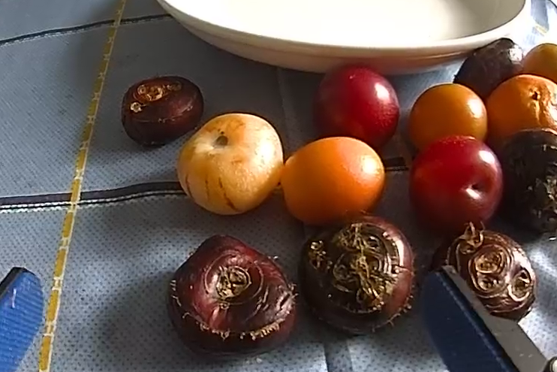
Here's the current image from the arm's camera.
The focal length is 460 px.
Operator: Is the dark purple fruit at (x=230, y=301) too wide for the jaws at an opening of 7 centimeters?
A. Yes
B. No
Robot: B.
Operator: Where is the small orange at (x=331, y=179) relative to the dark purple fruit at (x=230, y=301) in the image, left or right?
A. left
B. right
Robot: B.
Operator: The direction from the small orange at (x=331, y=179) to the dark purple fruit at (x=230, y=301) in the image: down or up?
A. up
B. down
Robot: B.
